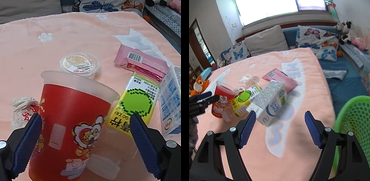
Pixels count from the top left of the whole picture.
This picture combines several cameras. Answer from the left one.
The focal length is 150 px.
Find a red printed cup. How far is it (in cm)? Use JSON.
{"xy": [70, 130], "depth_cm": 12.3}
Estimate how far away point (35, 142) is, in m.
0.096
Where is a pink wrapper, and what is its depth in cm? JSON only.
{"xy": [141, 61], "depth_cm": 27.9}
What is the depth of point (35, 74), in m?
0.279
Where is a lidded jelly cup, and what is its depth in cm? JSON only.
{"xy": [80, 63], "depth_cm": 26.1}
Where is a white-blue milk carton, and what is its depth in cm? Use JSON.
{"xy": [179, 100], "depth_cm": 17.5}
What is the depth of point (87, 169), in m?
0.166
